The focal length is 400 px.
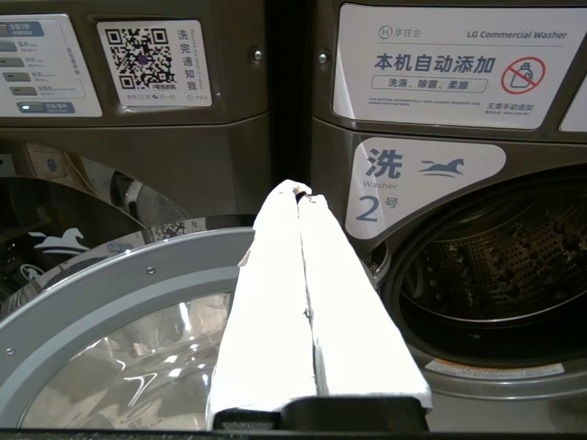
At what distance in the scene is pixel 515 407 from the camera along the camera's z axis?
0.85 metres

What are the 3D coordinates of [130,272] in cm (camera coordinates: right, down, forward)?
(-13.7, 4.4, 32.4)

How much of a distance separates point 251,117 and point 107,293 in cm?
23.4

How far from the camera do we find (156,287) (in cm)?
34.2

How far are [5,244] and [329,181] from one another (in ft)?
1.75

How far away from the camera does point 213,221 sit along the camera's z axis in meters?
0.35

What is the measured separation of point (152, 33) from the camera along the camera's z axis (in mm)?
360

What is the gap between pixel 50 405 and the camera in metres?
0.37

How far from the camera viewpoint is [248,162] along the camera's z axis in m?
0.47

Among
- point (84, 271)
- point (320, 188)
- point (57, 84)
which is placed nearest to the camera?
point (84, 271)

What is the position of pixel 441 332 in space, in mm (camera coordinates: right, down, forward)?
(285, 218, 800)

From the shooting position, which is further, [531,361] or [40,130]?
[531,361]

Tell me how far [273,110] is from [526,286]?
0.71m

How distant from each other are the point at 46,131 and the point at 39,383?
26.7 centimetres

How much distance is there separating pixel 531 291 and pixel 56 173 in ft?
2.93

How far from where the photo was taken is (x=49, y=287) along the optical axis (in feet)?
1.00

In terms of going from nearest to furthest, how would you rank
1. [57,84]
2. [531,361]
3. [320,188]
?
1. [57,84]
2. [320,188]
3. [531,361]

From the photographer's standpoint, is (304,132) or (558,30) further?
(304,132)

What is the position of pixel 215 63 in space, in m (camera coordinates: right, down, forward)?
(-0.076, -0.151, 0.381)

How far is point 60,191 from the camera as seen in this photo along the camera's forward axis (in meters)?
0.52

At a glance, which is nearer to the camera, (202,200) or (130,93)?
(130,93)

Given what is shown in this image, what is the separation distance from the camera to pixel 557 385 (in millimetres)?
788

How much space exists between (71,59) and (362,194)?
33.5 centimetres
